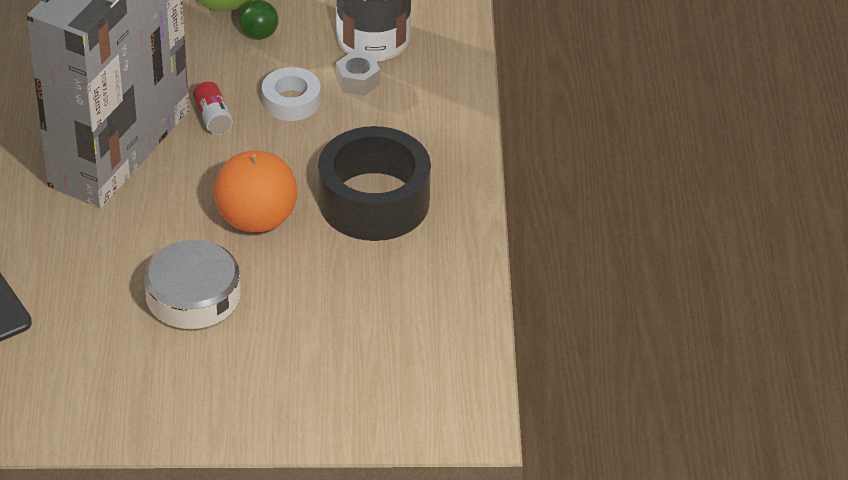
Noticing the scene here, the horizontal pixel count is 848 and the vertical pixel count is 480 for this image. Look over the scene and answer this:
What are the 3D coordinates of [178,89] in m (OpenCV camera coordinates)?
(-0.235, -0.144, 2.337)

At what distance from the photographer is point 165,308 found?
215.9cm

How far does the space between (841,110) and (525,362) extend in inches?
25.78

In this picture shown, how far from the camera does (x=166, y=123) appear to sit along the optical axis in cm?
234.0

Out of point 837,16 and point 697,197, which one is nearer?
point 697,197

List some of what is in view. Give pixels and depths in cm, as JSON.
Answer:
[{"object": "box", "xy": [105, 88], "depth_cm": 220.1}, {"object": "ball", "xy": [258, 19], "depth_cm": 242.3}]

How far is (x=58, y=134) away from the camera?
7.338 ft

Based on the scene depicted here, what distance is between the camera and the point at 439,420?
210.7 cm

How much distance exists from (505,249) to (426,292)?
9.2cm

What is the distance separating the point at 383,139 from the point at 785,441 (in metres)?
0.89

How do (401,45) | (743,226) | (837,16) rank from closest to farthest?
(401,45) → (743,226) → (837,16)

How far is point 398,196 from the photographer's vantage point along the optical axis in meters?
2.23

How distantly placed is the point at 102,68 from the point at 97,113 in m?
0.05

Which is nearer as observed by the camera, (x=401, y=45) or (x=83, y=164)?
(x=83, y=164)

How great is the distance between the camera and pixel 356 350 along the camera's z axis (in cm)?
216.2

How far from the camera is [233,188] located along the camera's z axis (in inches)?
87.26

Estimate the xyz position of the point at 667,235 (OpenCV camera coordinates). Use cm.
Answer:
(32.0, -0.6, 320.4)

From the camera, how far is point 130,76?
2.24 meters
